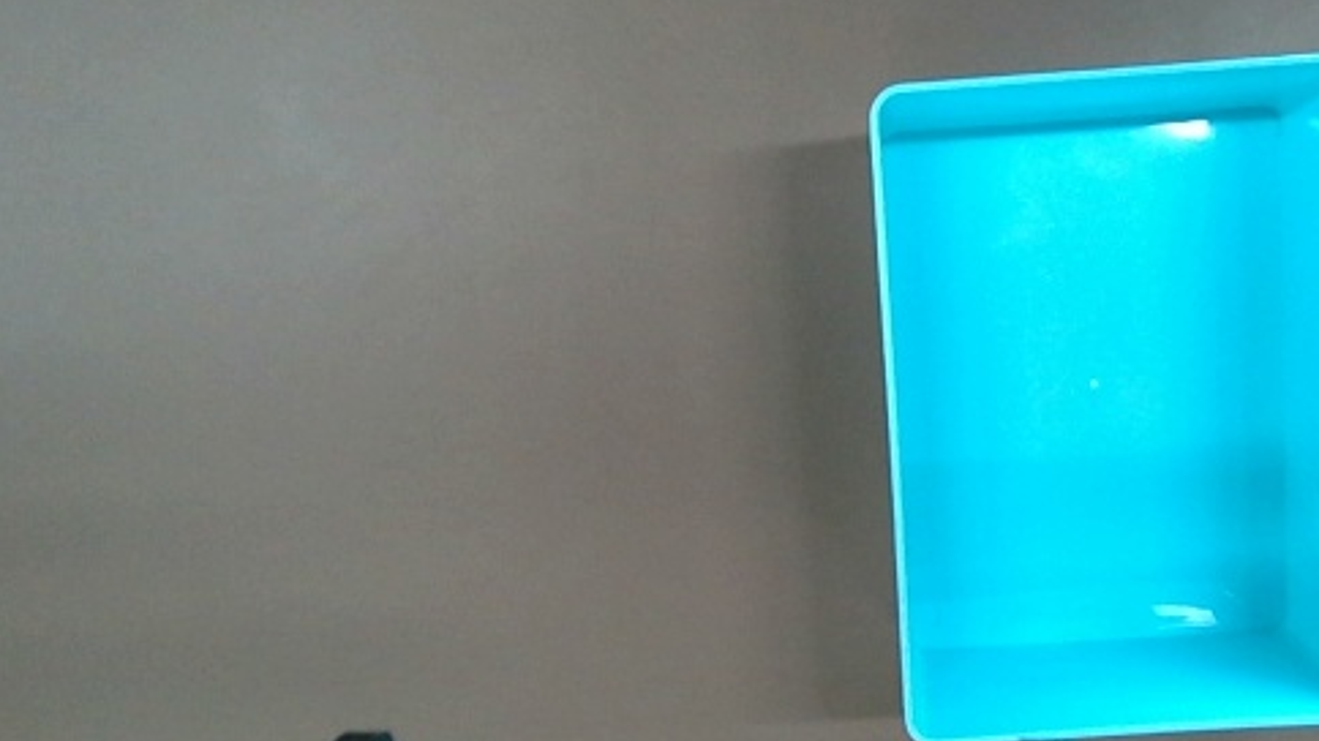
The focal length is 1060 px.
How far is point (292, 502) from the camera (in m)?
0.62
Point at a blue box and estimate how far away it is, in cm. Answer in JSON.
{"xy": [1140, 260], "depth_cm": 58.7}
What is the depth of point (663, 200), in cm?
59.1
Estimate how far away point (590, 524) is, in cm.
61.4
